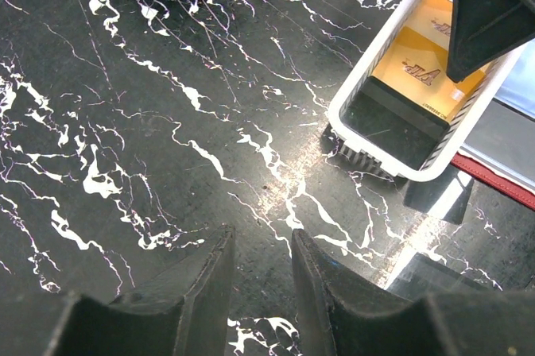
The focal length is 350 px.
> If you stood beside the camera facing the same way as the lens, which side is the dark VIP card at (531, 148) on, right or left?
right
> Which side of the gripper, from the camera's view, would a correct description put the dark VIP card at (531, 148) on, left or right?
right
